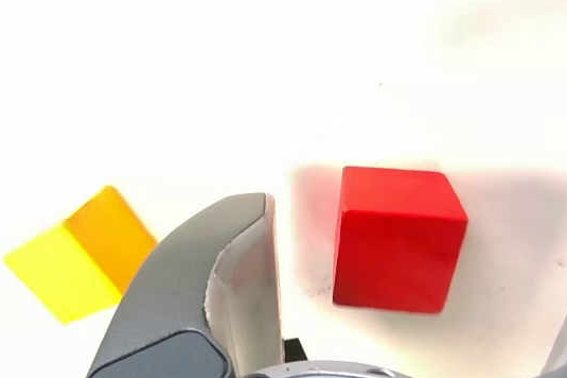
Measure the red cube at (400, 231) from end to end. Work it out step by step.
Actual size ≈ 5.5 cm
Endpoints: (393, 310), (407, 170)
Size in the image = √((407 − 393)² + (310 − 170)²) = 141 px
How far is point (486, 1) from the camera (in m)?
0.134
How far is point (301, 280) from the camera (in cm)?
20.2
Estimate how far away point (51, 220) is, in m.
0.207
